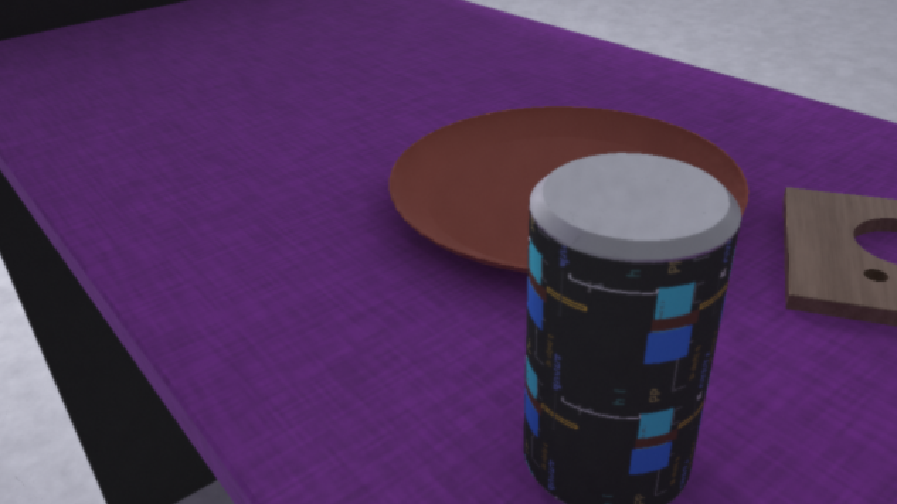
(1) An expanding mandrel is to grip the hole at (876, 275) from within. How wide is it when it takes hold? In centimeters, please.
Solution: 1.2 cm
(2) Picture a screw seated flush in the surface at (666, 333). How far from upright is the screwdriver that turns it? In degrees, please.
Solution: 90 degrees
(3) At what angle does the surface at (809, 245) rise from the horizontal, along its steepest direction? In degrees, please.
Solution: 0 degrees
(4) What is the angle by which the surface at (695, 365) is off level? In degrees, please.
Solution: 90 degrees
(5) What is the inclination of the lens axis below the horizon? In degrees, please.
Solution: 33 degrees
